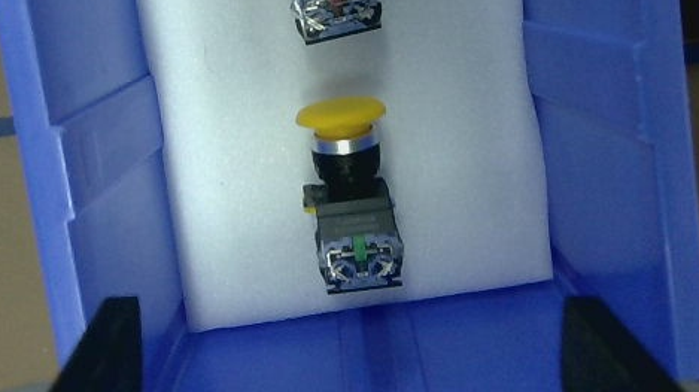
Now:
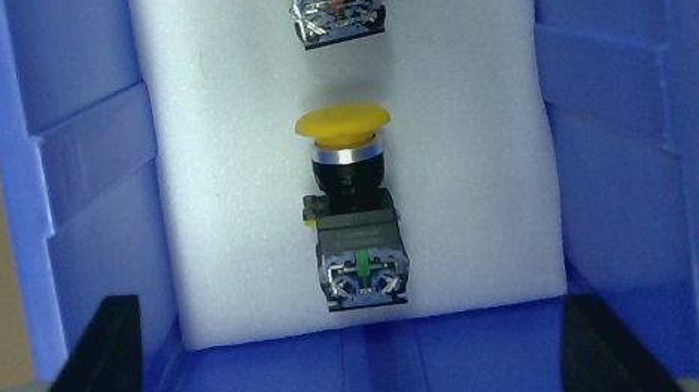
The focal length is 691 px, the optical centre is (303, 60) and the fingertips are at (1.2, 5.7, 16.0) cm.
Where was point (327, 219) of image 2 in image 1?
[326, 207]
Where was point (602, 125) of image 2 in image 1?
[585, 118]
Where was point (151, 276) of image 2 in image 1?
[159, 261]
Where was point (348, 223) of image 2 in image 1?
[347, 210]
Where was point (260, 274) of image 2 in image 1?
[261, 259]
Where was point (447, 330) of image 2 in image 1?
[440, 312]
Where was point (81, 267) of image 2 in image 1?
[97, 251]
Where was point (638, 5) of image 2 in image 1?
[618, 5]
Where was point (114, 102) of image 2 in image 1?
[124, 94]
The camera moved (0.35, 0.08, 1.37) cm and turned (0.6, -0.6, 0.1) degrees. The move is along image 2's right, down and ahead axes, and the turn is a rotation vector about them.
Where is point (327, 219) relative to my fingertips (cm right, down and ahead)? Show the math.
Match in image 1: (326, 207)
Lens distortion: small
Corrected for the turn = (326, 207) rotated by (-0.6, 0.6, -0.1) degrees = (334, 215)
Disparity in x = 334 - 327 = 7 px, too small to triangulate
Estimated depth ≈ 27.4 cm
Right of the camera = (x - centre x) * depth / focal length = (327 - 303) * 27.4 / 691 = 1.0 cm
Down from the camera = (y - centre y) * depth / focal length = (219 - 60) * 27.4 / 691 = 6.3 cm
From the fingertips = (right, down, depth) - fingertips = (1.0, 6.3, 27.4) - (1.2, 5.7, 16.0) = (-0.2, 0.6, 11.4) cm
Is that point where the fingertips would close? no
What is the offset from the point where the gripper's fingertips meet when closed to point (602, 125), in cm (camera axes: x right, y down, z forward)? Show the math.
Match in image 1: (585, 118)
Lens distortion: small
Corrected for the turn = (585, 118) rotated by (-0.6, 0.6, -0.1) degrees = (594, 125)
Disparity in x = 594 - 602 = -8 px, too small to triangulate
Estimated depth ≈ 23.8 cm
Right of the camera = (x - centre x) * depth / focal length = (602 - 303) * 23.8 / 691 = 10.3 cm
Down from the camera = (y - centre y) * depth / focal length = (125 - 60) * 23.8 / 691 = 2.2 cm
From the fingertips = (right, down, depth) - fingertips = (10.3, 2.2, 23.8) - (1.2, 5.7, 16.0) = (9.1, -3.5, 7.8) cm
Is that point where the fingertips would close? no
